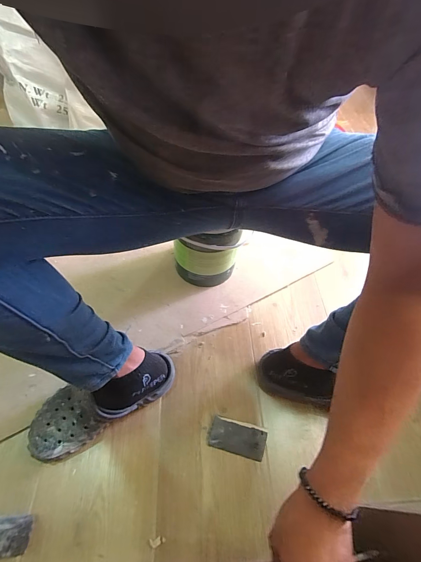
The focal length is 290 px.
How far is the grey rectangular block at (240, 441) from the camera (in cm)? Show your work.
Edge pixels: (207, 429), (265, 447)
True size ≈ 11.7 cm
Size in the image = √((265 - 207)² + (447 - 429)²) = 61 px
Distance = focal length × true size / size in the image = 290 × 11.7 / 61 = 55.6 cm
